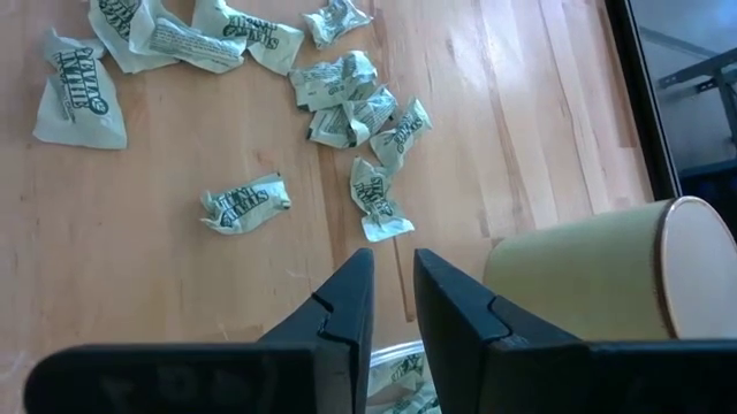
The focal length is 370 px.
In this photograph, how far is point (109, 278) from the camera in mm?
163

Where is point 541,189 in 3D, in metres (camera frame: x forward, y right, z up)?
(0.322, 0.152, 0.014)

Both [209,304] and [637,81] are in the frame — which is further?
[637,81]

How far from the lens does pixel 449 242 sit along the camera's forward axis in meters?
0.261

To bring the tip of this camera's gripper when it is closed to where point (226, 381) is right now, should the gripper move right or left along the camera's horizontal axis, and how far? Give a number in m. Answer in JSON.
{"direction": "left", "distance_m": 0.024}

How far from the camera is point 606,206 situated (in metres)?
0.367

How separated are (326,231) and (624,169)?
0.354 meters

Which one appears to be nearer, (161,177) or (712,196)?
(161,177)

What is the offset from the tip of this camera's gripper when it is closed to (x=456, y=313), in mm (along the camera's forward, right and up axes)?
(-36, 7, -3)

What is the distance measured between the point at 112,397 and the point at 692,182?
2.788m

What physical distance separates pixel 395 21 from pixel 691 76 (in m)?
3.365

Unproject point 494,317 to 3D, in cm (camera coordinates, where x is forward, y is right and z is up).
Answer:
(6.8, 2.3, -2.0)

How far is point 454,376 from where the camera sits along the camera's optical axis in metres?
0.077

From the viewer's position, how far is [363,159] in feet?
0.780

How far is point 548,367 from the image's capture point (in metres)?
0.046

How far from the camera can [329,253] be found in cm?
21.6

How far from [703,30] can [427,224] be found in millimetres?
4017

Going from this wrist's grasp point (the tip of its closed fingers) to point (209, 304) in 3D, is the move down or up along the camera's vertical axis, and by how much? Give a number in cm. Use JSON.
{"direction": "down", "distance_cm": 2.9}

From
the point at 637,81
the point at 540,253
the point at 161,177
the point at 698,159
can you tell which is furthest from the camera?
the point at 698,159

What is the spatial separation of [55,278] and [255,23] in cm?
16.0

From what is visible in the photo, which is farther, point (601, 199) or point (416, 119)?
point (601, 199)

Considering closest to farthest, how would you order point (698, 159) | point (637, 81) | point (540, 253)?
point (540, 253) < point (637, 81) < point (698, 159)

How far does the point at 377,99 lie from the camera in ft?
0.779

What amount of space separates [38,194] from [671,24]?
3760 mm

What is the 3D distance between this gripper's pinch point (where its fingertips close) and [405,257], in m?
0.134

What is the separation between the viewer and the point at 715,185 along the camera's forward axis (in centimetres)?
201.4

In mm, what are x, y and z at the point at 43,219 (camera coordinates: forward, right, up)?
(156, -135, -6)
